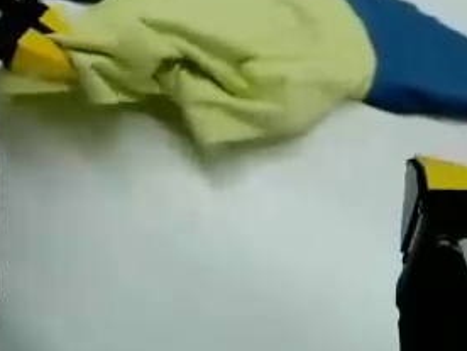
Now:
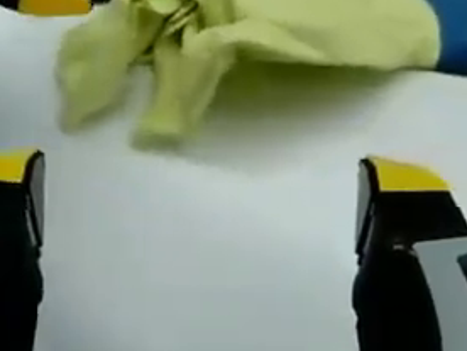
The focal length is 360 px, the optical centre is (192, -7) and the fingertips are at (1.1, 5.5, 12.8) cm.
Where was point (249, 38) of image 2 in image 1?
[210, 60]
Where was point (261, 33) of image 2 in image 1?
[222, 56]
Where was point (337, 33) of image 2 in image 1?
[288, 63]
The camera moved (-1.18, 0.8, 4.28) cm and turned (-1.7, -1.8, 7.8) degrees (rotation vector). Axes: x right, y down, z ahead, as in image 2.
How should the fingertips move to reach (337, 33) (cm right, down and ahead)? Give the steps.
In image 1: (288, 63)
Lens distortion: too large to triangulate
Depth by eye ≈ 21.2 cm
Right of the camera ≈ 9.1 cm
Down from the camera ≈ 2.5 cm
Offset = (right, down, depth) − fingertips = (9.1, 2.5, 21.2) − (1.1, 5.5, 12.8) = (8.0, -3.0, 8.4) cm
Between the fingers? no
